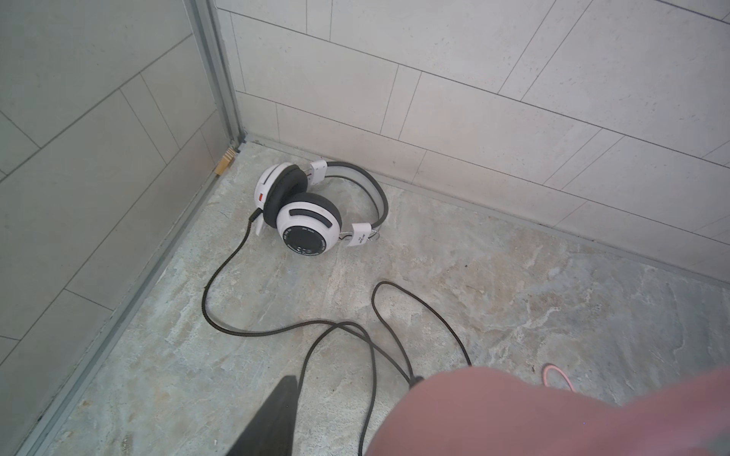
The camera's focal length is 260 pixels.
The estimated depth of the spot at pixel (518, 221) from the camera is 21.4 inches.
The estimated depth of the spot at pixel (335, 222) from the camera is 15.0 inches.
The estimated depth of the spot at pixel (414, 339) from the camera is 15.5 inches.
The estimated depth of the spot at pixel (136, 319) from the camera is 13.7 inches.
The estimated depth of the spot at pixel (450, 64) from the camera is 15.0 inches.
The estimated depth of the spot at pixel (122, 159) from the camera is 13.7 inches.
